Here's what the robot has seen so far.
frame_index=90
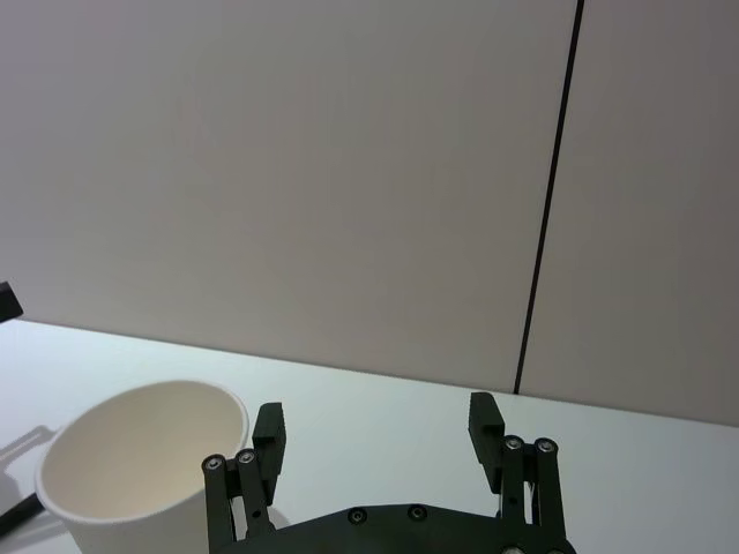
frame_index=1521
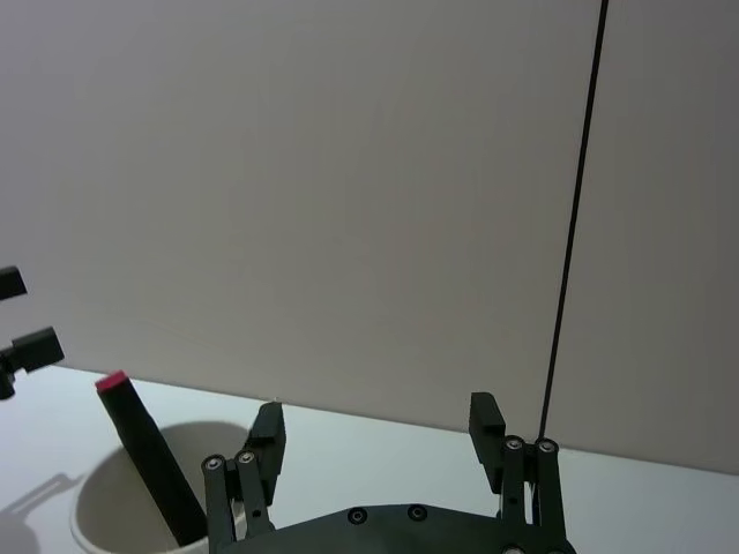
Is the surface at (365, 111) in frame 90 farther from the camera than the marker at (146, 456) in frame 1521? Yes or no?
yes
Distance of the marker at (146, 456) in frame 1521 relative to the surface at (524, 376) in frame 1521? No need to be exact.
around 30 cm
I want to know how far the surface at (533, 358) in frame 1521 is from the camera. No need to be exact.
around 38 cm
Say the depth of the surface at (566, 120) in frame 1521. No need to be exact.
around 31 cm
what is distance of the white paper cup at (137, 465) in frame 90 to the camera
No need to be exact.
around 25 cm
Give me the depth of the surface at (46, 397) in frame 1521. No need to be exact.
around 49 cm
